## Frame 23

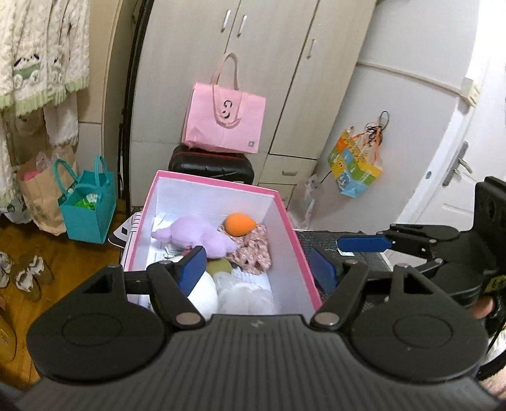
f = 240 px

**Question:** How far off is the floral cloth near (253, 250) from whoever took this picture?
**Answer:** 36.9 cm

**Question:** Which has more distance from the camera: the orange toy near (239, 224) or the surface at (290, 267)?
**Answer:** the orange toy near (239, 224)

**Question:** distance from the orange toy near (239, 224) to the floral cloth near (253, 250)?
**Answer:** 5.2 cm

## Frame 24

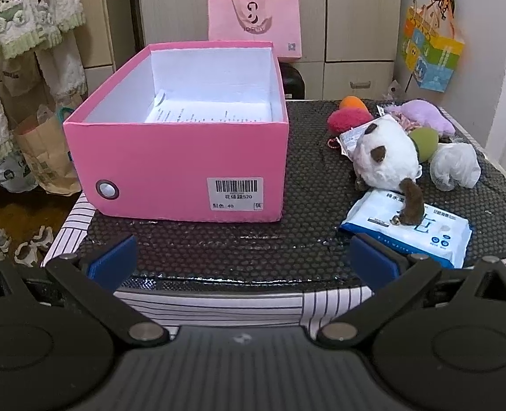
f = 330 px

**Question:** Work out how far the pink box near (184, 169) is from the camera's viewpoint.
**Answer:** 28.4 cm

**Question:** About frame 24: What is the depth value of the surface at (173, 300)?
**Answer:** 26.3 cm

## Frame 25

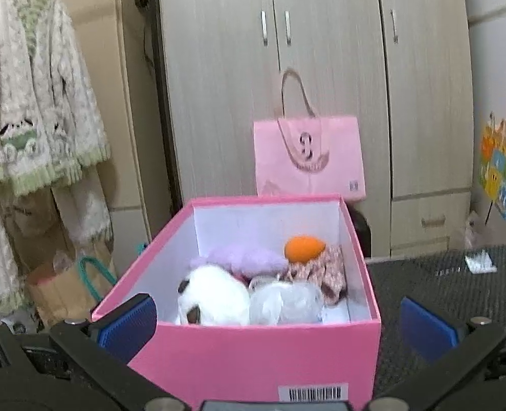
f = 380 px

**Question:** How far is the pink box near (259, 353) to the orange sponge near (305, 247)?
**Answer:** 25.8 cm

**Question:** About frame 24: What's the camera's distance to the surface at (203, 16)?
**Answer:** 104.0 cm

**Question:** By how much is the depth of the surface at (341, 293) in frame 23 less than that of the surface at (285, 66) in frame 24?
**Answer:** 100.6 cm

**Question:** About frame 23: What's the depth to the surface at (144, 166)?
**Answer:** 104.6 cm

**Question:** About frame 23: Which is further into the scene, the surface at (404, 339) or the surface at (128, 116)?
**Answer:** the surface at (128, 116)

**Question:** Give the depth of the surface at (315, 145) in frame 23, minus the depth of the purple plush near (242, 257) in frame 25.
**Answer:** 89.3 cm

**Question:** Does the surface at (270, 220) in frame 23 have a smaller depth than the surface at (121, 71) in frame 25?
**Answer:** yes

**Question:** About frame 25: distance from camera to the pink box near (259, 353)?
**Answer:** 23.4 cm

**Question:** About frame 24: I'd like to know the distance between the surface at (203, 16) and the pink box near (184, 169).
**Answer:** 100.0 cm

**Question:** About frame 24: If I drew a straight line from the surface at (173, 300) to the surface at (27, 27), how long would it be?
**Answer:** 100.0 cm

